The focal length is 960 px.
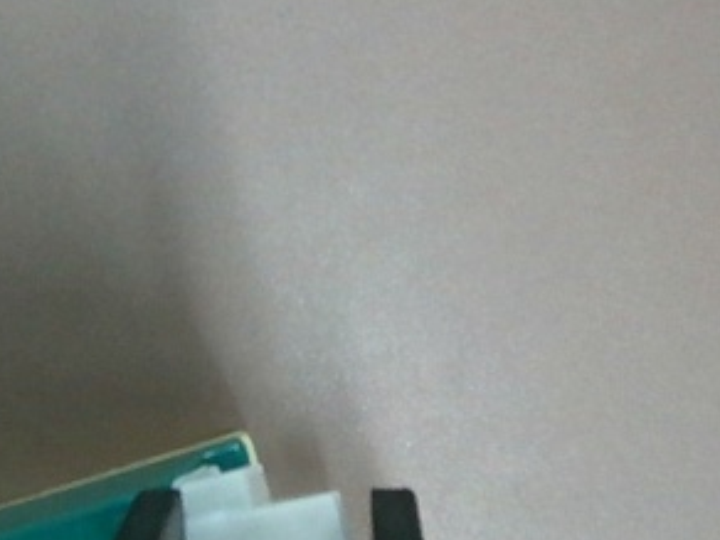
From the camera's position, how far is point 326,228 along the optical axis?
8.73 inches

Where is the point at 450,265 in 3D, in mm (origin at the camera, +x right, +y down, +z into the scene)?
(21, -1, 226)

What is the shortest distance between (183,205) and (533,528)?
0.11 meters

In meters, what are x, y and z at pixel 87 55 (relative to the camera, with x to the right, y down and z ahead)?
(-0.063, -0.050, 0.216)

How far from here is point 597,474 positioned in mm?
227

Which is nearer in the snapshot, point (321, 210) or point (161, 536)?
point (161, 536)

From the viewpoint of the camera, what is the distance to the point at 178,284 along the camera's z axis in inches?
8.47

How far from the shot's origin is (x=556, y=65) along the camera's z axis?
23.4 centimetres

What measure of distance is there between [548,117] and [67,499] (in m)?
0.14

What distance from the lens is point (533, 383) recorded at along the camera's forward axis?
226mm

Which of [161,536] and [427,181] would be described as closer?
[161,536]

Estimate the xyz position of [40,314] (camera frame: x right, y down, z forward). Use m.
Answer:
(-0.071, 0.010, 0.210)

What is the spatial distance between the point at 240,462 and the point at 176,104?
8.3 cm

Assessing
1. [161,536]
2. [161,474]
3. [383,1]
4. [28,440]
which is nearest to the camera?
[161,536]

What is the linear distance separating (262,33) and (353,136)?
33 millimetres

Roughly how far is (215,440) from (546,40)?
12.4 cm

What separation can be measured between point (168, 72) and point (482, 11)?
7.8 cm

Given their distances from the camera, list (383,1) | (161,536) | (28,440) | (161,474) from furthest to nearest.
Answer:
(383,1)
(28,440)
(161,474)
(161,536)

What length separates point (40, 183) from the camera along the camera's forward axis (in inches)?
8.36

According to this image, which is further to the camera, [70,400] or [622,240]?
[622,240]

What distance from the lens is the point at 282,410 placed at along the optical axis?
216 mm

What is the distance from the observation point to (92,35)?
217 mm

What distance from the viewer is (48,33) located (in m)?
0.21
